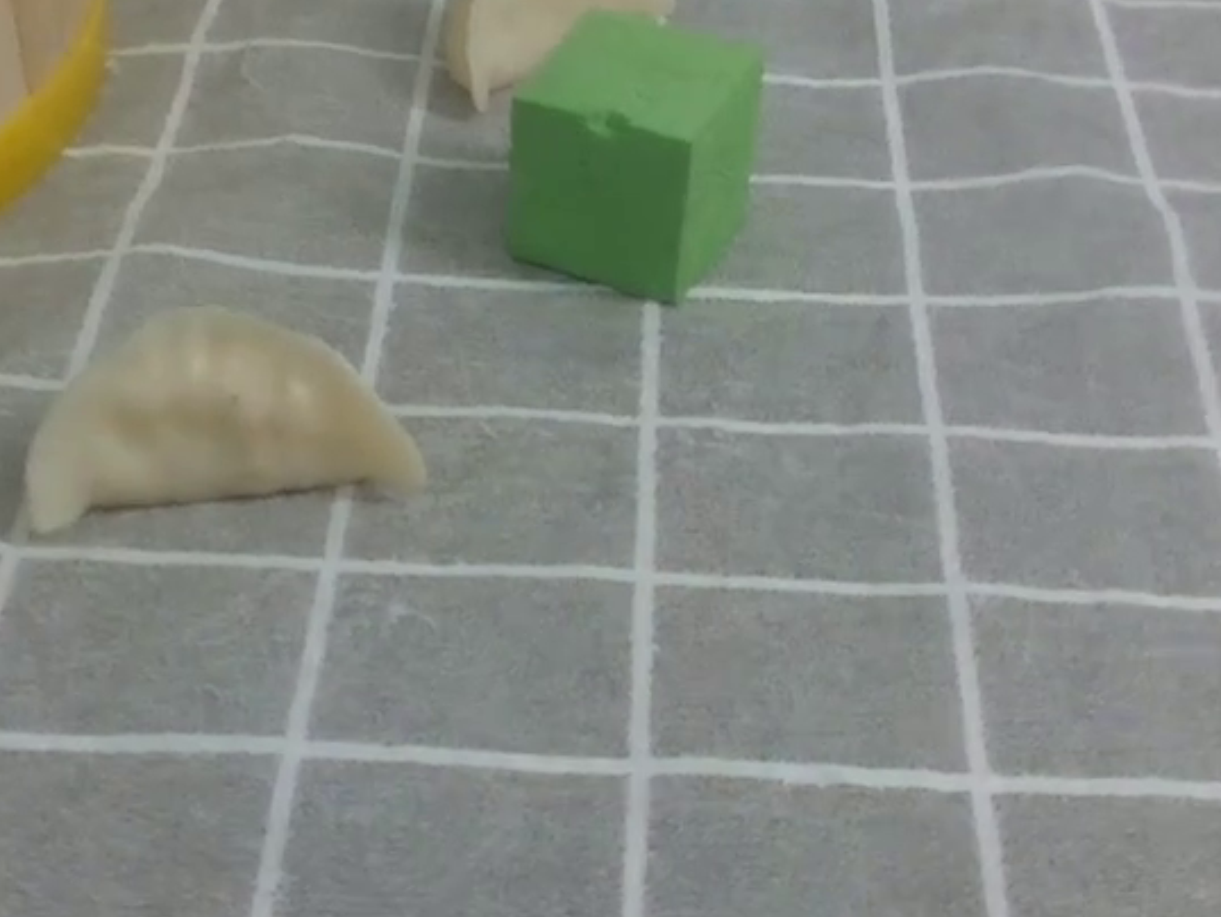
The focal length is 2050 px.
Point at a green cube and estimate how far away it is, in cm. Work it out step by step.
Location: (636, 116)
Opposite edges: (612, 288), (649, 18)
Apparent size = sqrt((649 - 612)^2 + (288 - 18)^2) = 273 px
Actual size ≈ 4.9 cm
Distance = focal length * actual size / apparent size = 2050 * 4.9 / 273 = 36.8 cm
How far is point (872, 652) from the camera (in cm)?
30.5
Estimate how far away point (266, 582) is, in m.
0.312
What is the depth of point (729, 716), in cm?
29.4
